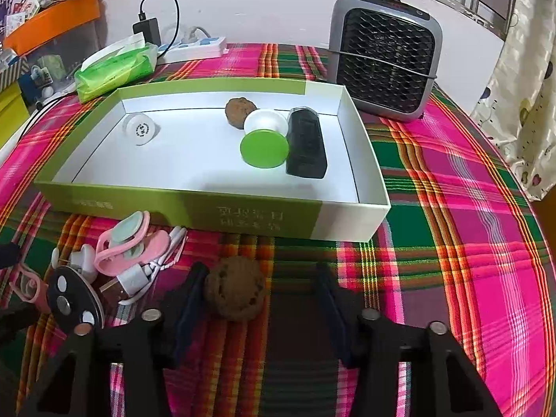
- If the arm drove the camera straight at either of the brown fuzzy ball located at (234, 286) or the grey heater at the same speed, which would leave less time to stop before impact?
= the brown fuzzy ball
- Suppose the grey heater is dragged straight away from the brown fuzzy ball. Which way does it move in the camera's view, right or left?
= right
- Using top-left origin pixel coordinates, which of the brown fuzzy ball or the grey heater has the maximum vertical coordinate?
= the brown fuzzy ball
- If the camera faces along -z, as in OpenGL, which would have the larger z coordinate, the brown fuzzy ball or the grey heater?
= the brown fuzzy ball
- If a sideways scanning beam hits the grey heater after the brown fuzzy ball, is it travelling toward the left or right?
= right
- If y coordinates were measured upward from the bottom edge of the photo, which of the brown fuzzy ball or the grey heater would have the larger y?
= the grey heater
